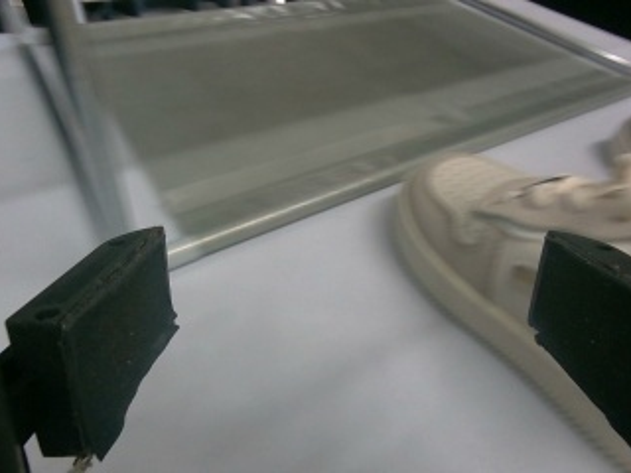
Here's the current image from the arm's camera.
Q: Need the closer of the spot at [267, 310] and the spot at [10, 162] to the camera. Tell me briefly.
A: The spot at [267, 310].
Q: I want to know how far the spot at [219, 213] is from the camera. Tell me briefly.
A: Roughly 0.209 meters from the viewpoint.
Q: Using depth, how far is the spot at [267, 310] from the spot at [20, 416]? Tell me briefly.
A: 0.117 meters or so.
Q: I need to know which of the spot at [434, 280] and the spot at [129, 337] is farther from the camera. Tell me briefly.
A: Looks like the spot at [434, 280].
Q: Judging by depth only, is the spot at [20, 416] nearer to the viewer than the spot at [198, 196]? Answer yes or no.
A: yes
